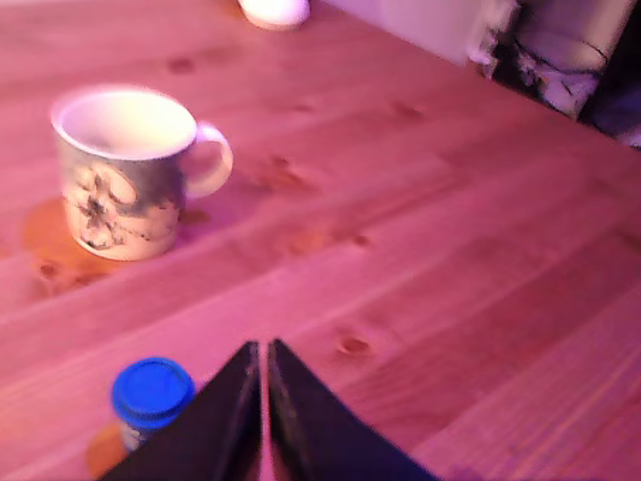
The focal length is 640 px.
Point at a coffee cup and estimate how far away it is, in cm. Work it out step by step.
Pixel: (123, 136)
Endpoints: (62, 181), (232, 156)
Span in pixels = sqrt((232 - 62)^2 + (181 - 156)^2) = 172 px
Real span ≈ 11.2 cm
Depth = focal length * real span / span in pixels = 640 * 11.2 / 172 = 41.7 cm
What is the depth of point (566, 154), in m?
0.595
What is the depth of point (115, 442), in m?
0.304
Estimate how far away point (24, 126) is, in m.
0.520
